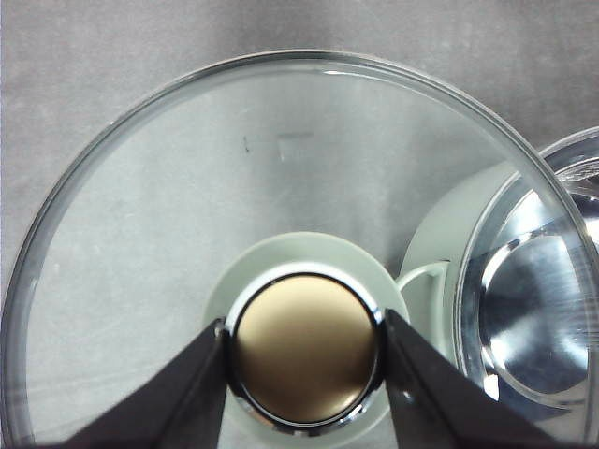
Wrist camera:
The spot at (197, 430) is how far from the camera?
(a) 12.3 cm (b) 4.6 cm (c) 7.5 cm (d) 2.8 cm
c

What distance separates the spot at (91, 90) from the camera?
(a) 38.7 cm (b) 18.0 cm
a

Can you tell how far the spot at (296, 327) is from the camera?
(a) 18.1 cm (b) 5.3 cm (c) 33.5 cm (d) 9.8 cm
d

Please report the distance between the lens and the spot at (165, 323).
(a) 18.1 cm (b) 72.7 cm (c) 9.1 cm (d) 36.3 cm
d

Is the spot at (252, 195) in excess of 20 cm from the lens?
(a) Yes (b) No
a

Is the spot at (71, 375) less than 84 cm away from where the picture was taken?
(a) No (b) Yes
b

